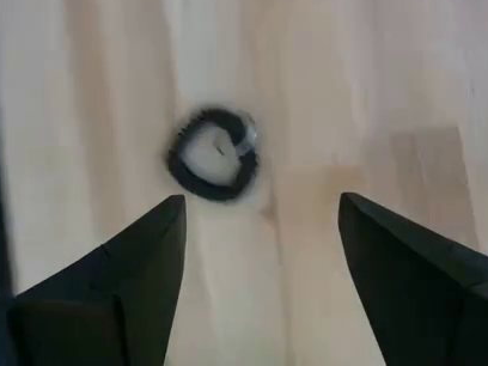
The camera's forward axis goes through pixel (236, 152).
State the position of the black spring keychain relative to the fingertips of the gripper as x, y, z values in millimetres, with the camera axes being x right, y down, z forward.
Answer:
(-9, -31, 94)
